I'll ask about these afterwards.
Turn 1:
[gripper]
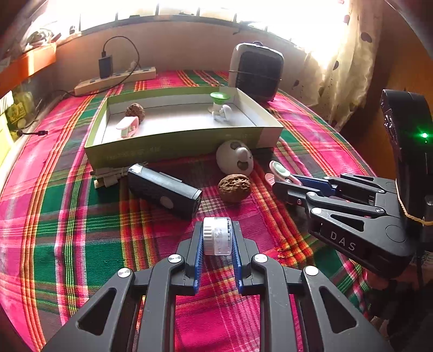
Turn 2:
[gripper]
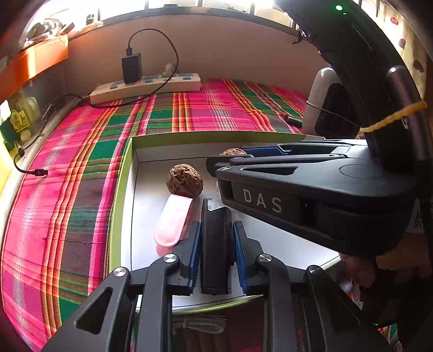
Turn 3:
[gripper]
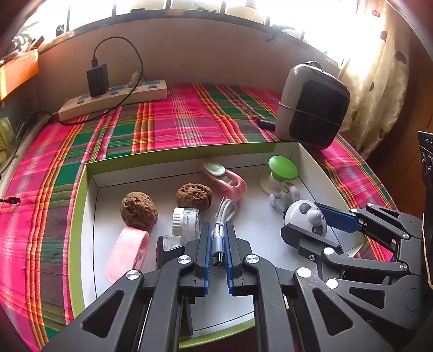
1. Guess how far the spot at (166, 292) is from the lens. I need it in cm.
5.5 centimetres
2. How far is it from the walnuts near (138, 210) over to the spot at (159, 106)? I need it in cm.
24.1 centimetres
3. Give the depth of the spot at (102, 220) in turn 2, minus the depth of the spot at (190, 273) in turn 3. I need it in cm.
5.1 centimetres
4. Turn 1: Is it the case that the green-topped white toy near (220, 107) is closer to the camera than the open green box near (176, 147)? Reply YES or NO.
NO
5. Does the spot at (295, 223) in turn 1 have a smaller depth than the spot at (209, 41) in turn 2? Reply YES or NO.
YES
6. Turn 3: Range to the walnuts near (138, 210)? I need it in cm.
11.1 centimetres
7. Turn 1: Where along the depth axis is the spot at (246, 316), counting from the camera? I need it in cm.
9.3 centimetres
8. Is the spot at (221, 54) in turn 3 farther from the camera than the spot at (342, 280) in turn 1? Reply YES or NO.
YES
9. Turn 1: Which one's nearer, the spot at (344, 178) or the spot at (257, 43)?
the spot at (344, 178)
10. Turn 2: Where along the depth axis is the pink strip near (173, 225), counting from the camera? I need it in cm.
10.5 centimetres
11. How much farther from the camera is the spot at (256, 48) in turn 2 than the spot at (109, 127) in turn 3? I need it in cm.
12.6 centimetres
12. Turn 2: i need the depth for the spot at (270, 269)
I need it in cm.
6.8 centimetres
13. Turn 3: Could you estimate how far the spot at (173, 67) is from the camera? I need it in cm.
34.5 centimetres
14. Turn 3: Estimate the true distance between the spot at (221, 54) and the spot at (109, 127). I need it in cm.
34.5 centimetres
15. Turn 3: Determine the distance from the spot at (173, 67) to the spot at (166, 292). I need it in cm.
46.3 centimetres
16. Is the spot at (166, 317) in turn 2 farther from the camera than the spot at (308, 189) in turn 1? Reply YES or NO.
NO
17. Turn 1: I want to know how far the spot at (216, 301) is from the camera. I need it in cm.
9.9 centimetres
